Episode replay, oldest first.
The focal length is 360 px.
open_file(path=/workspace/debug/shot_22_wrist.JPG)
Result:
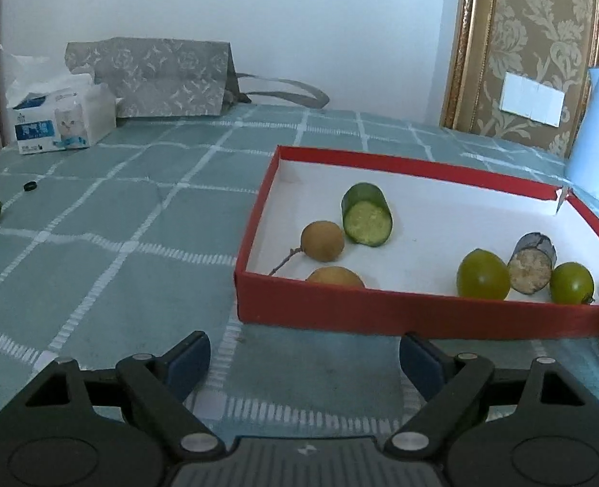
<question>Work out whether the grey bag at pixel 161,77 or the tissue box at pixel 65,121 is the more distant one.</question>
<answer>The grey bag is the farther one.</answer>
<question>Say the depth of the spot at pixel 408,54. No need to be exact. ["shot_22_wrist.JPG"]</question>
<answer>That's 699 millimeters.</answer>
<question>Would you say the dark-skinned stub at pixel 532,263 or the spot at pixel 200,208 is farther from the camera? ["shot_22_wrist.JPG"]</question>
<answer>The spot at pixel 200,208, I'd say.</answer>
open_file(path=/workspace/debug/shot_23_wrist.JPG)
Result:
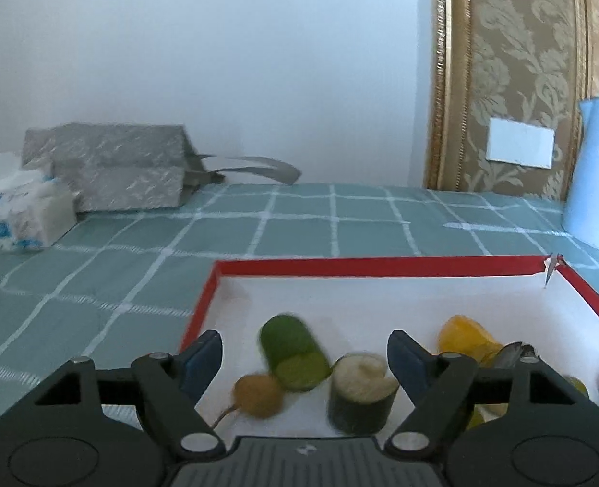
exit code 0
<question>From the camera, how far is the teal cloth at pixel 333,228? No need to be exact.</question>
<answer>433 millimeters or so.</answer>
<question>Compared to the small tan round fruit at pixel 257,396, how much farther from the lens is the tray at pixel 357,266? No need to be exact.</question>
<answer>Looks like 110 millimeters.</answer>
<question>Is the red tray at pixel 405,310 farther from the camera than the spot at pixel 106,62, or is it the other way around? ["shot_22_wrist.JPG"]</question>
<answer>The farther one is the spot at pixel 106,62.</answer>
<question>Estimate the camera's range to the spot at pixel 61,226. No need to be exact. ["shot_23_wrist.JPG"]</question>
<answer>Looks like 406 millimeters.</answer>
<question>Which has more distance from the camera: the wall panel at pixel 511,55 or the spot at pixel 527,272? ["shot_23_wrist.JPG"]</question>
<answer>The farther one is the wall panel at pixel 511,55.</answer>
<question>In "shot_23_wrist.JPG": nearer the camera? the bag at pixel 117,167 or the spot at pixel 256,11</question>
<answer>It looks like the bag at pixel 117,167 is nearer.</answer>
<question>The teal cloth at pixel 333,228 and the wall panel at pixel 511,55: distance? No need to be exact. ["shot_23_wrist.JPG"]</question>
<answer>Roughly 545 millimeters.</answer>
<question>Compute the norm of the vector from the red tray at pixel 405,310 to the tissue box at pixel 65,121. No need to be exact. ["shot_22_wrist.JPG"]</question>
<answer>About 447 millimeters, straight-line.</answer>
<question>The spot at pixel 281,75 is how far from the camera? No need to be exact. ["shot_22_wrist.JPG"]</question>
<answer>Around 744 millimeters.</answer>
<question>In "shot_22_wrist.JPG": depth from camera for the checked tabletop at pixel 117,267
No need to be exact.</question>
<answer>Looks like 210 millimeters.</answer>
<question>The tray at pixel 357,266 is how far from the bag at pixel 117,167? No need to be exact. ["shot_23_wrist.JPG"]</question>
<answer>Somewhere around 379 millimeters.</answer>
